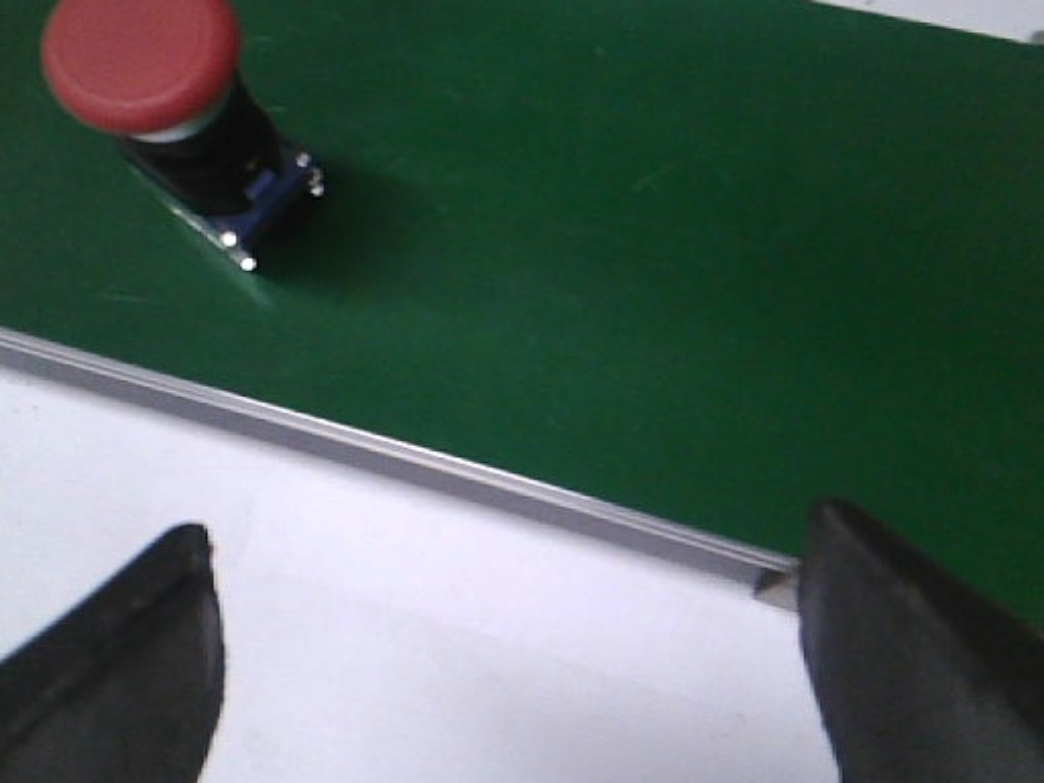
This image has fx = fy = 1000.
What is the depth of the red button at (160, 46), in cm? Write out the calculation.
Real span ~ 3.6 cm
Opposite edges: (43, 46), (239, 46)
Span in the image = 239 - 43 = 196 px
Distance from the camera = focal length * real span / span in the image = 1000 * 3.6 / 196 = 18.4 cm
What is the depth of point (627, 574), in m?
0.30
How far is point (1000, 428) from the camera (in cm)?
23.6
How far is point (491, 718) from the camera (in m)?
0.29
